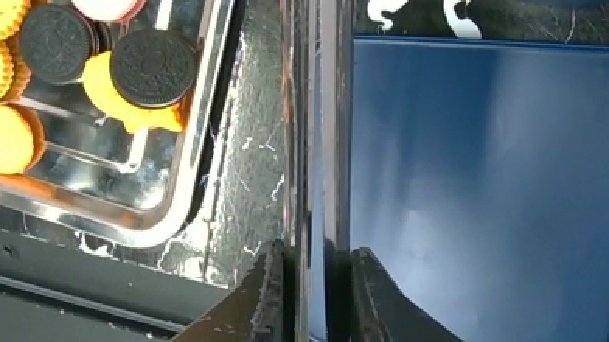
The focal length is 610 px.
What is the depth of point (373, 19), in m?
0.33
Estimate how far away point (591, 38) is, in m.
0.31
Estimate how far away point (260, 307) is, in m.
0.10
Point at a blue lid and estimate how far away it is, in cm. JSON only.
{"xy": [502, 156], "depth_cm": 32.7}
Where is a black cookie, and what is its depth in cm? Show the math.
Position in the image: (154, 62)
Opposite edges: (111, 69), (196, 69)
Apparent span = 196 − 111 = 85 px
Physical span ≈ 4.6 cm
Distance = focal length × physical span / apparent span = 610 × 4.6 / 85 = 33.0 cm
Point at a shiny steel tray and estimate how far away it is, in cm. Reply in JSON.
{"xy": [120, 187], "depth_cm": 37.2}
